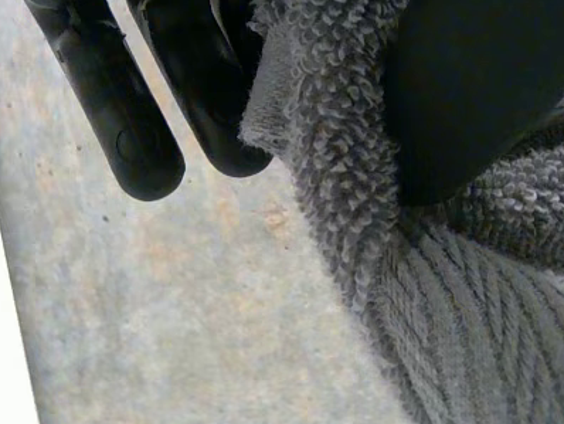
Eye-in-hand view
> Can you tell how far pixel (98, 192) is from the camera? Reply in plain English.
About 26.8 inches from the camera.
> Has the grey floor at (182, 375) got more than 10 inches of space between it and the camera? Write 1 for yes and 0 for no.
1
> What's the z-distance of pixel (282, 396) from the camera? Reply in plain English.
I'd estimate 25.4 inches.
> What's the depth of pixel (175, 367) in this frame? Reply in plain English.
Pixel (175, 367) sits about 25.8 inches away.
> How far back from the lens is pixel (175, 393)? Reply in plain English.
About 25.7 inches from the camera.
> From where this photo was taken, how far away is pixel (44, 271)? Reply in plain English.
The camera is 26.7 inches from pixel (44, 271).
